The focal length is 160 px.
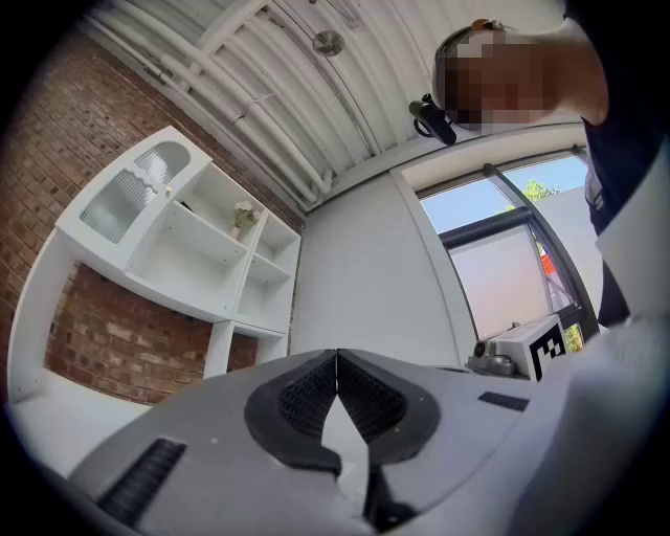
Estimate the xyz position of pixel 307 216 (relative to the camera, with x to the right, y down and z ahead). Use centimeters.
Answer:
(-37.5, -67.2, 198.5)

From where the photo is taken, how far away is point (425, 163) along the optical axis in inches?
53.29

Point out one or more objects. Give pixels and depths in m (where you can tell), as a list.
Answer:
- small flower arrangement (243, 217): 0.779 m
- brick wall (106, 336)

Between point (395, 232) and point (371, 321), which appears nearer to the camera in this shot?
point (371, 321)

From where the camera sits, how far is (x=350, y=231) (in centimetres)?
139.7

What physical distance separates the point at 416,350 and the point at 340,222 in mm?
1258

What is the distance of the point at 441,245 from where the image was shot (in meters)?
0.87

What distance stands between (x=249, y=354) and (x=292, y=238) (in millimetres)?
833

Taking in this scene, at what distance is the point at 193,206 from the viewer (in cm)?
70.0

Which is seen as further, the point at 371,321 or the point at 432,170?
the point at 432,170

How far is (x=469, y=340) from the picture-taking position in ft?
1.89

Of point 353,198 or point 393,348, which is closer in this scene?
point 393,348

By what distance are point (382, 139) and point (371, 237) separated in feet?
4.04

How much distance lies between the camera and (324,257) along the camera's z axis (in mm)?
1420

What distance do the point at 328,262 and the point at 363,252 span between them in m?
0.33

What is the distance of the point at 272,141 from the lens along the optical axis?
1269mm

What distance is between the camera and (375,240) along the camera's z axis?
1.20 metres

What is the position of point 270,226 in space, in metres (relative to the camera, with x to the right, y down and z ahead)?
(-0.444, -0.278, 1.009)
